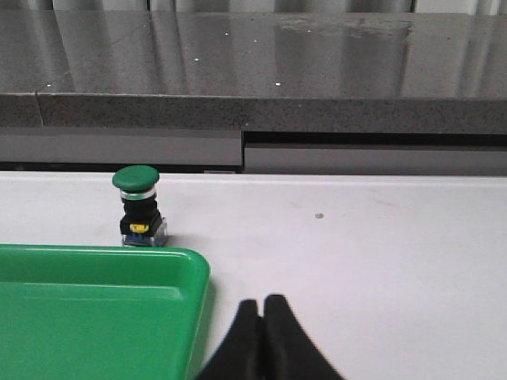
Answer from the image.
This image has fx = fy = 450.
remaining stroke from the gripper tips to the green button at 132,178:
259 millimetres.
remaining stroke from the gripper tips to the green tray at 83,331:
179 millimetres.
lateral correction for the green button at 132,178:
Left.
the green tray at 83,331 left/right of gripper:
Left.
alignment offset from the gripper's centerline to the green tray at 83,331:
132 millimetres to the left, 128 millimetres down.
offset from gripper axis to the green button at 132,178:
110 millimetres to the left, 37 millimetres down.
